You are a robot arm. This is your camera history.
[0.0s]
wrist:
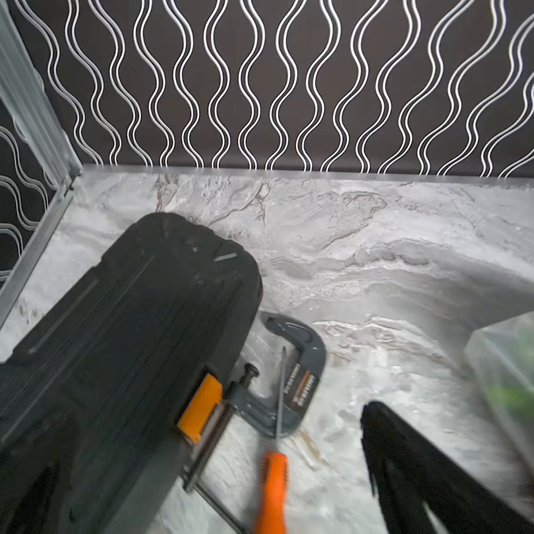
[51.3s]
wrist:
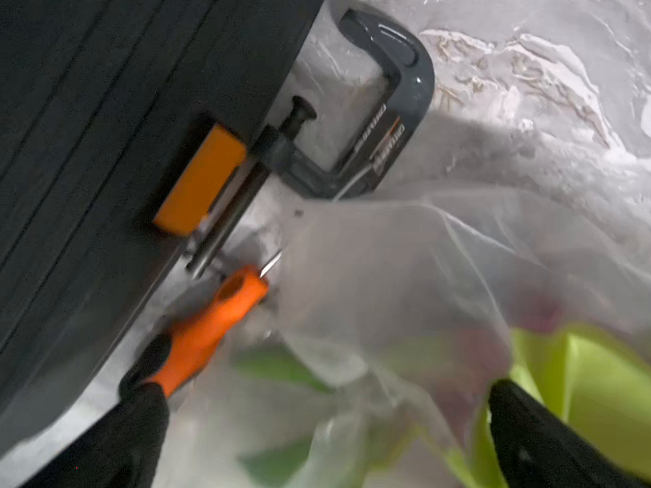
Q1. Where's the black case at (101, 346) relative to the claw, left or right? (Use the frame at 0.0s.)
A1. Left.

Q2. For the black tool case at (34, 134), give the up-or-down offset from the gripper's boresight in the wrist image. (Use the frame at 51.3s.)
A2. About 6.2 cm up.

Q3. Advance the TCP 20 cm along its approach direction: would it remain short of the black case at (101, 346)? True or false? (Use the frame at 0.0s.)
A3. False.

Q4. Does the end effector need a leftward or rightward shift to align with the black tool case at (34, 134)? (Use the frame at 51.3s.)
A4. The black tool case at (34, 134)? left.

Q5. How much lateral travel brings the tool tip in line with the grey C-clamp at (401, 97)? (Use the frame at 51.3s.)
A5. For the grey C-clamp at (401, 97): 3.4 cm to the right.

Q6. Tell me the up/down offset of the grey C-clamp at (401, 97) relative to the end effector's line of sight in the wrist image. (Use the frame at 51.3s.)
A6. Target offset 6.0 cm up.

